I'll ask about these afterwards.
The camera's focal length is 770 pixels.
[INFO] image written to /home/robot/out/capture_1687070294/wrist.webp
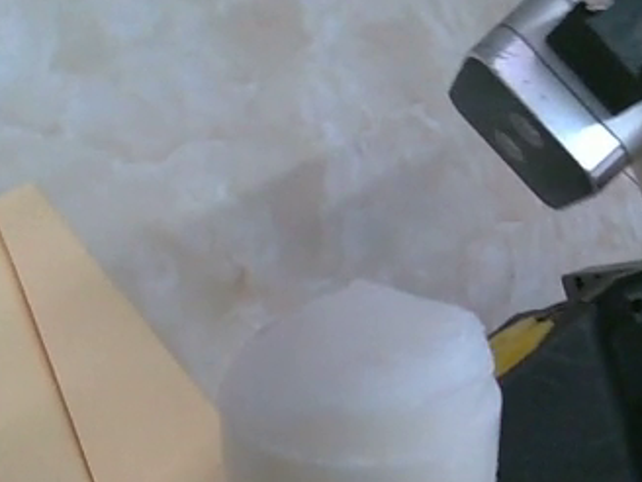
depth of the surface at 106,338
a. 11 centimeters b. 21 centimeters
b
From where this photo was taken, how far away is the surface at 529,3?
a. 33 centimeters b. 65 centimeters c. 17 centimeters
c
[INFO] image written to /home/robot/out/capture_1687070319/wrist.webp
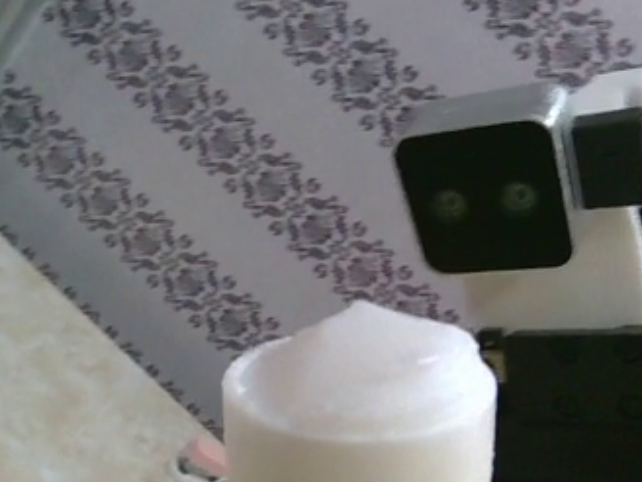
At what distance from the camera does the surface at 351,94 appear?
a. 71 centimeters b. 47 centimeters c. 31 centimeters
a
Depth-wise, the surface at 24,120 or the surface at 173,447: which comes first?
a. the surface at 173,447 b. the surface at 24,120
a
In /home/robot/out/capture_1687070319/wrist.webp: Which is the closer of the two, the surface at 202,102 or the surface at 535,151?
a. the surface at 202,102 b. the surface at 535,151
b
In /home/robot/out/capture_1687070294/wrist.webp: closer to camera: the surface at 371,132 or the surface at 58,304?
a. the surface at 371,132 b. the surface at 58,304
b
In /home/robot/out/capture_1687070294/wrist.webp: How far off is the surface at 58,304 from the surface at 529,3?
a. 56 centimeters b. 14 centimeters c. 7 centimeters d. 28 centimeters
b
